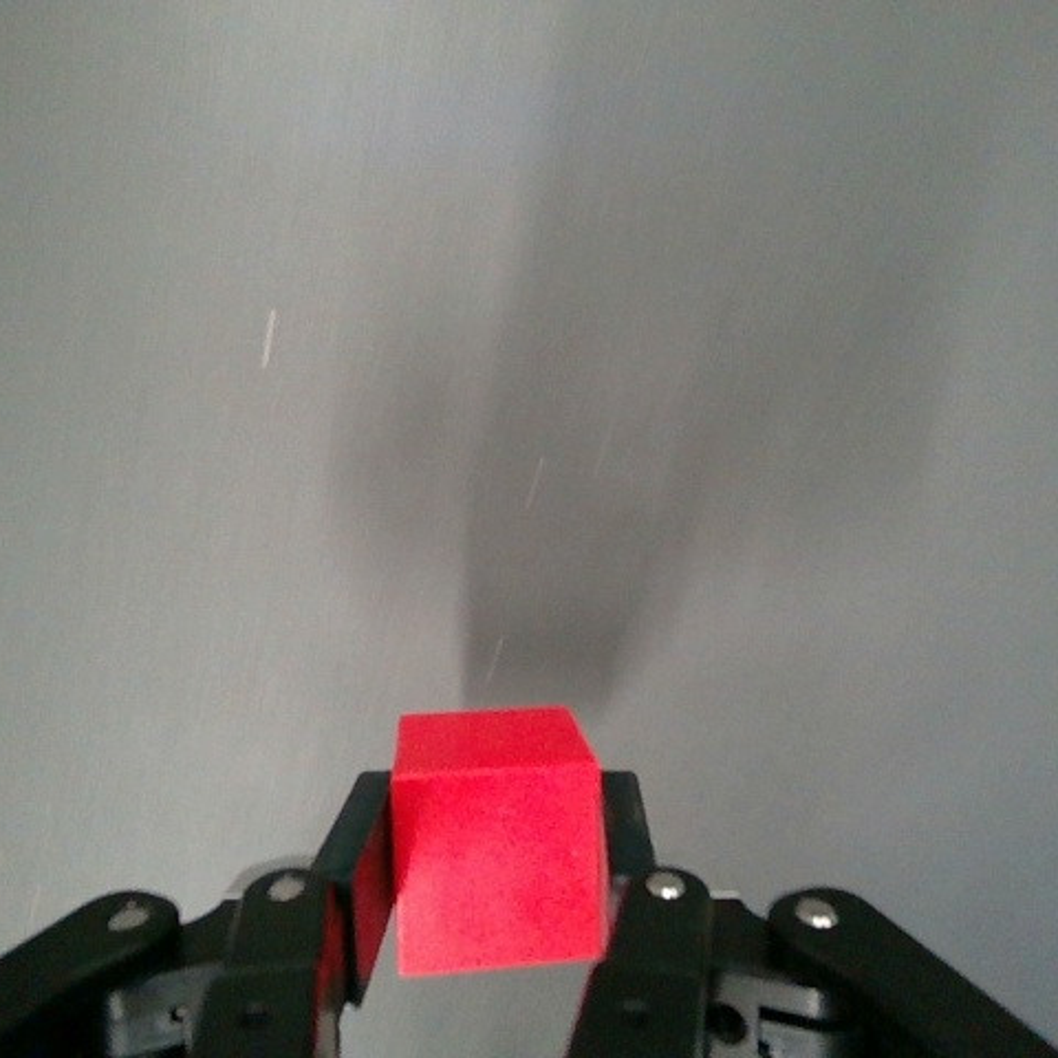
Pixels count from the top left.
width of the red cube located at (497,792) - 3.2 centimetres
